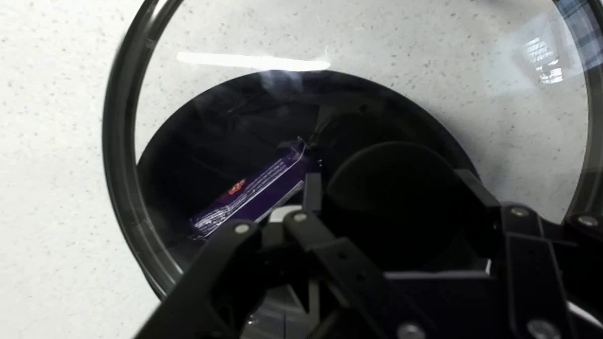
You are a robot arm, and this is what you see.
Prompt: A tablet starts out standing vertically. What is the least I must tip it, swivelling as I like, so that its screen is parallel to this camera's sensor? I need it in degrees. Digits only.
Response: 65

